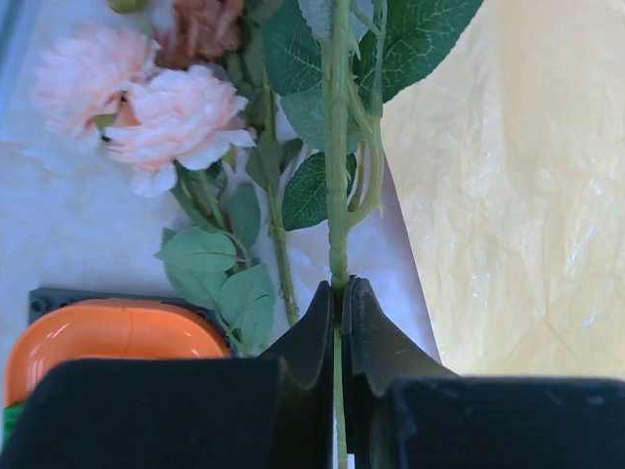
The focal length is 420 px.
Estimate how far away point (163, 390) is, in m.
0.033
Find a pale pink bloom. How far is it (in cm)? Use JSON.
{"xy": [180, 124], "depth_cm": 19.6}
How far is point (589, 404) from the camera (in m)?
0.032
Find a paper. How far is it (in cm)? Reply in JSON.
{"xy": [568, 141], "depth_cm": 26.5}
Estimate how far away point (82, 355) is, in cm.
24.0
